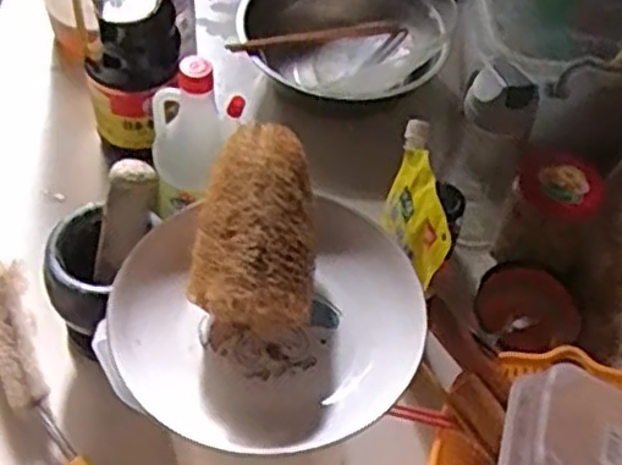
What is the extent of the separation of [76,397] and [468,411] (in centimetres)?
34.9

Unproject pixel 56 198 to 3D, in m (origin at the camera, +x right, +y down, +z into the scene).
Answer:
(-0.275, -0.037, 0.907)

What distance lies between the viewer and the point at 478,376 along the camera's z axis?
688mm

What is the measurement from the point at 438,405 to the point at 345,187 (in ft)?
1.154

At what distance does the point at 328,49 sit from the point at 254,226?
0.589 meters

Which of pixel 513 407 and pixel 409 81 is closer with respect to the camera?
pixel 513 407

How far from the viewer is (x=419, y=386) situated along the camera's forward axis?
0.695 m

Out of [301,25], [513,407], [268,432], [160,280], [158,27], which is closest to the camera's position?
[268,432]

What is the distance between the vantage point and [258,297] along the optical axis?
0.485m

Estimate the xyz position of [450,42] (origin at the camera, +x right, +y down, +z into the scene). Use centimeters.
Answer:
(16.7, -22.9, 98.4)

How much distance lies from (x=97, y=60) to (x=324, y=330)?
458mm

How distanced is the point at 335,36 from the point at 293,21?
57 millimetres

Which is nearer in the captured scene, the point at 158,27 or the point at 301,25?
the point at 158,27

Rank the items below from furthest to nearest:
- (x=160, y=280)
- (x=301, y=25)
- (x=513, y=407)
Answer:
(x=301, y=25)
(x=513, y=407)
(x=160, y=280)

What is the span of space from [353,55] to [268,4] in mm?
123

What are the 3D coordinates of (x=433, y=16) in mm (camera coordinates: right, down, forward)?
(150, -266, 1010)

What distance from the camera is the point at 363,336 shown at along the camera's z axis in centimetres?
54.0

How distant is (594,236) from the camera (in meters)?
0.805

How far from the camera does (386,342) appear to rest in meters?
0.527

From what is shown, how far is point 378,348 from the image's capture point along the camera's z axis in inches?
20.86

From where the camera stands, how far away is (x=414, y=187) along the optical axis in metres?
0.697

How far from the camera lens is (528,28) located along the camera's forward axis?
32.74 inches

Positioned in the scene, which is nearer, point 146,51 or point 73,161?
point 146,51
